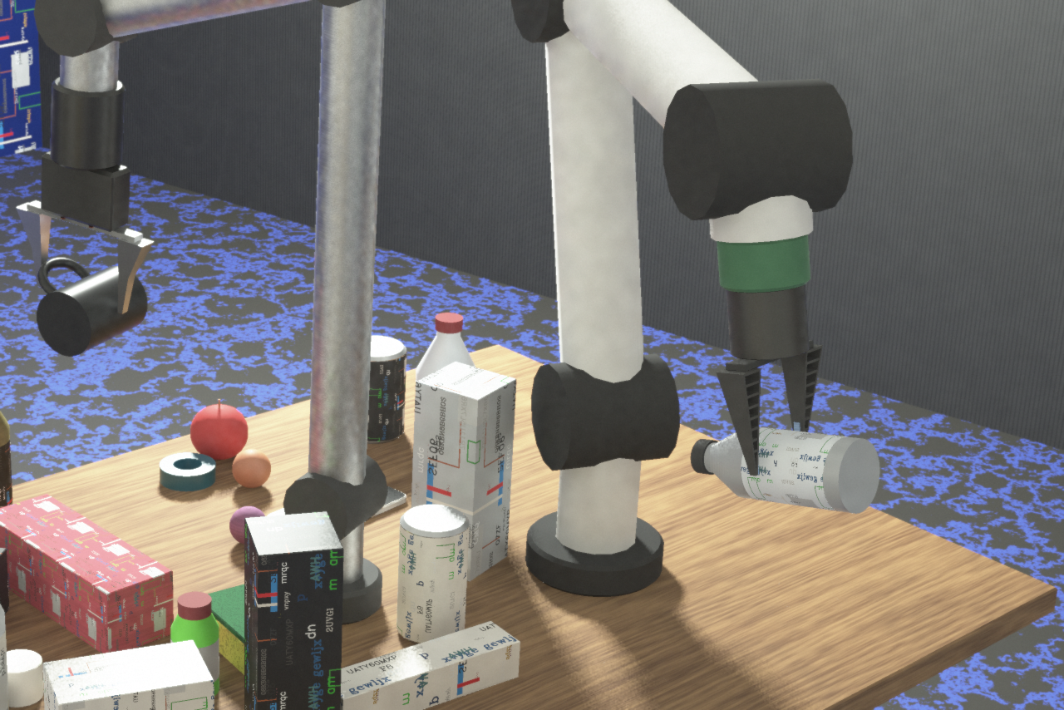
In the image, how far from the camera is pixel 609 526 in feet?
6.73

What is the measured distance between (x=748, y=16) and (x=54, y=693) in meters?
3.25

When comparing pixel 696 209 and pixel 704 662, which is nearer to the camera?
pixel 696 209

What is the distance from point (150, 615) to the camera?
190.9 centimetres

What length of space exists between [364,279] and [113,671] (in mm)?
420

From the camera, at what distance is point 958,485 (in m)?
4.23

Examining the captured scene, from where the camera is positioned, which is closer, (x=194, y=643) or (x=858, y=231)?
(x=194, y=643)

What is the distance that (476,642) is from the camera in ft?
6.15

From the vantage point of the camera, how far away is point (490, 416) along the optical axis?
2.02m

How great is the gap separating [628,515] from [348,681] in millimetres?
391

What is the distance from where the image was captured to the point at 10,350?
4.65 m

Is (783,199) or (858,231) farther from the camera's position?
(858,231)

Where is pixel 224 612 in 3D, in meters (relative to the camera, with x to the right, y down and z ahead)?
(-0.288, 0.241, 1.901)

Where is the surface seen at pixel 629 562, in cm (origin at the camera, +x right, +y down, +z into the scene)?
(9.9, 20.9, 204.9)

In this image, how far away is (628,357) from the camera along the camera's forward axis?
79.12 inches

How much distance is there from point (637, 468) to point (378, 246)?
349.1 cm

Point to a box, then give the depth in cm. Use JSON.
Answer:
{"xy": [85, 576], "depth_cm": 189.2}

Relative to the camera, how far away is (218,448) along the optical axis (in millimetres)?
2278
